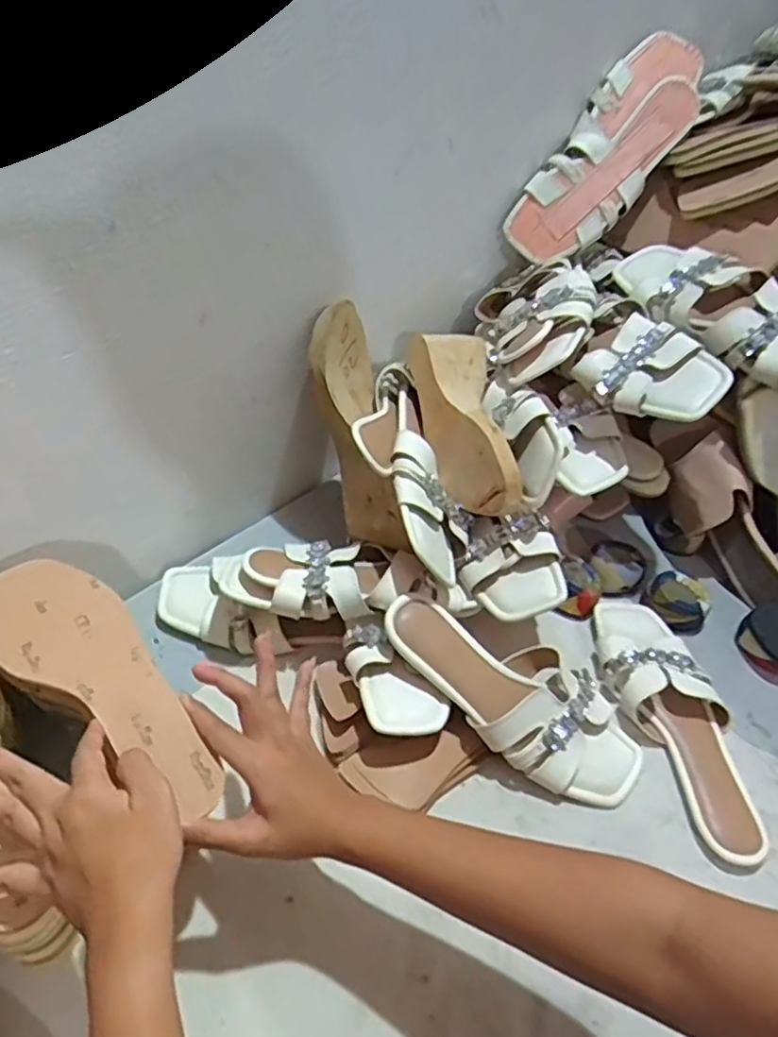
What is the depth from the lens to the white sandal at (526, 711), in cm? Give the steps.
Opposite edges: (388, 606), (637, 780)
True size across the view ≈ 26.0 cm
Apparent size = sqrt((637 - 388)^2 + (780 - 606)^2) = 304 px
Focal length ≈ 670 px
Distance = focal length * true size / apparent size = 670 * 26.0 / 304 = 57.3 cm
